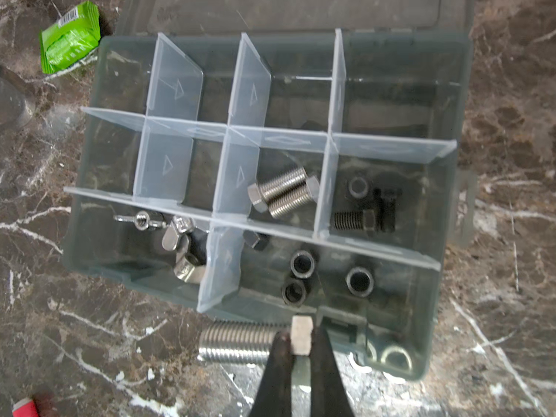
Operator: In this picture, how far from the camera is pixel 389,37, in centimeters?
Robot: 15.2 centimeters
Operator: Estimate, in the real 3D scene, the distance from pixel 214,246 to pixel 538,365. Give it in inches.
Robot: 9.3 inches
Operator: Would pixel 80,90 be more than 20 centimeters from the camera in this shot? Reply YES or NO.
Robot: YES
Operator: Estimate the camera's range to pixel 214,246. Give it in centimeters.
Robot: 18.4 centimeters
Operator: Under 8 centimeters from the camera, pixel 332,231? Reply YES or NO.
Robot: NO
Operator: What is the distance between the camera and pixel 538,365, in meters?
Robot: 0.155 meters
